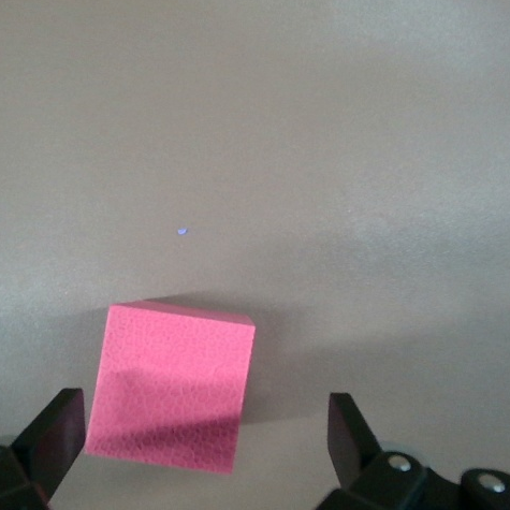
| hand lateral shift for the red block at (171, 385) | left: 0.014 metres |
| Up/down (gripper camera) from the gripper's centerline to the red block at (171, 385) | up |
| depth reading for the red block at (171, 385) | 0.166 metres |
